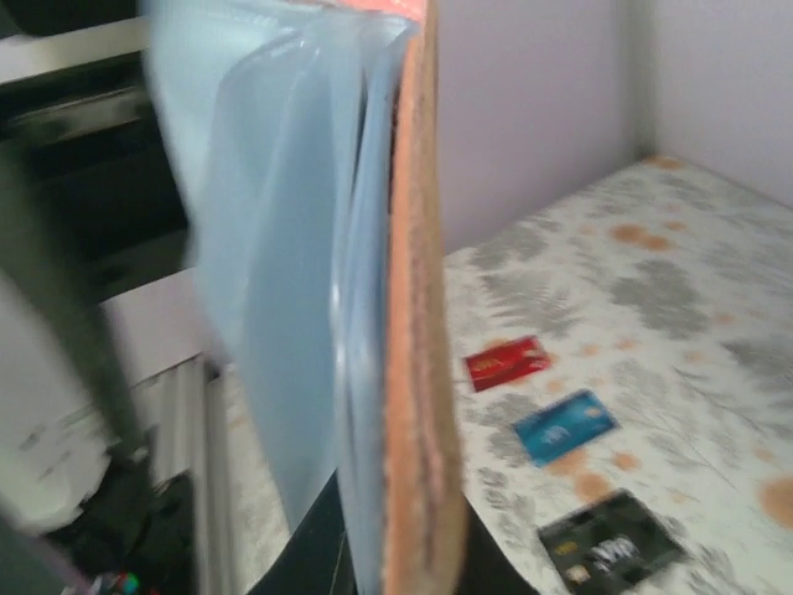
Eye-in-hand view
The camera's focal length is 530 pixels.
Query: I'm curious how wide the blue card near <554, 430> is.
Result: 45 millimeters
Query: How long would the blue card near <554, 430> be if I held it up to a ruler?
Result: 84 millimeters
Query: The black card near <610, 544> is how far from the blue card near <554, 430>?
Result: 113 millimeters
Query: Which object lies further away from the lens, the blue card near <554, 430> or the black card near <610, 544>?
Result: the blue card
